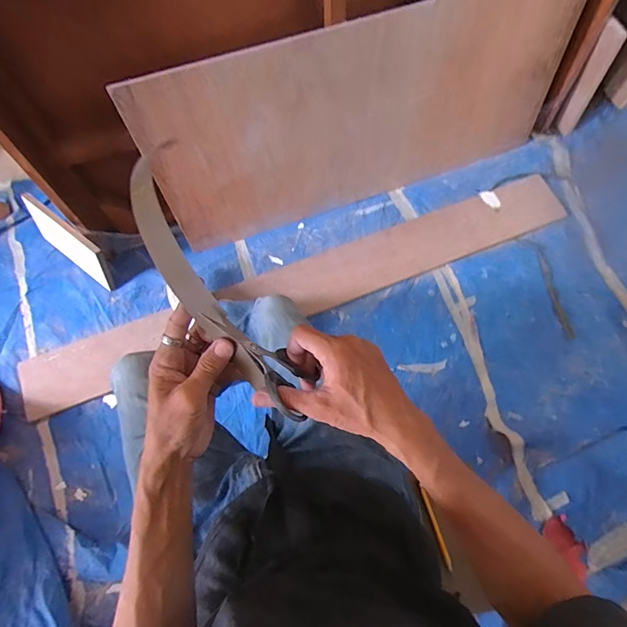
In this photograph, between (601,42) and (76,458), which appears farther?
(601,42)

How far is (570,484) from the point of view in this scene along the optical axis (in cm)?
100.8

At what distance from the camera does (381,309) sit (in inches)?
46.70

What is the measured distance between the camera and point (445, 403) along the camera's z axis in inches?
43.06

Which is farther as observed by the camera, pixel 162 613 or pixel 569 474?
pixel 569 474

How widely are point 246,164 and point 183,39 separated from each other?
367 mm

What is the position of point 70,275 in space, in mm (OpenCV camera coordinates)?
(-765, -120, 1237)

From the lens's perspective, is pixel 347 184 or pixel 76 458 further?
pixel 347 184

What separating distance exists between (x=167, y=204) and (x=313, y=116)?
0.469 m

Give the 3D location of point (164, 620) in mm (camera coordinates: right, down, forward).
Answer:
(-132, 272, 348)

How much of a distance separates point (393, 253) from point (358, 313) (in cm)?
23.2

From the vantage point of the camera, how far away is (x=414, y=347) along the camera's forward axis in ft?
3.763

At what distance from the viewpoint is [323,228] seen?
129.1cm

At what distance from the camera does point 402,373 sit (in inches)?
43.85

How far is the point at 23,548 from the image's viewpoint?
3.152ft

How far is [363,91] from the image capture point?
41.32 inches

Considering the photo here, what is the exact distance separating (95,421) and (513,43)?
5.053 ft

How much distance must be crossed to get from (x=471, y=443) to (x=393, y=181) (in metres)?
0.845

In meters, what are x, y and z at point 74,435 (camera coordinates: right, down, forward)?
(-0.641, 0.328, 1.054)

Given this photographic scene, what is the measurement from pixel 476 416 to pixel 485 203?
2.288ft

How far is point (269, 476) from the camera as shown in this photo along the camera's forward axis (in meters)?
0.472

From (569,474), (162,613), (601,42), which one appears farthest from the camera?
(601,42)

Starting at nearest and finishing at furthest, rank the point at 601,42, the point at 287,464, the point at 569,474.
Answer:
the point at 287,464, the point at 569,474, the point at 601,42
